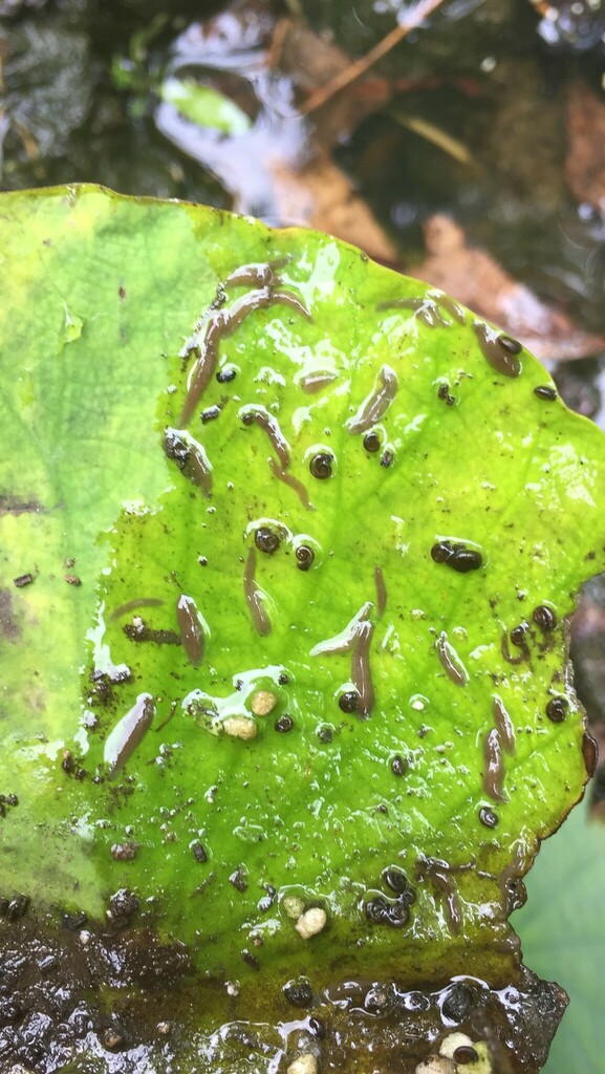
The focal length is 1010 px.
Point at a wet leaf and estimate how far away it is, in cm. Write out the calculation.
Pixel: (204, 105)
Edge pixels: (161, 84), (249, 128)
Size in pixels = √((249 − 161)² + (128 − 84)²) = 98 px
Real size ≈ 3.3 cm
Depth = focal length × real size / size in pixels = 1010 × 3.3 / 98 = 34.0 cm
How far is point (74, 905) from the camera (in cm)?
23.7
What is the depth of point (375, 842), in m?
0.24
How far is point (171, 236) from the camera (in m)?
0.23
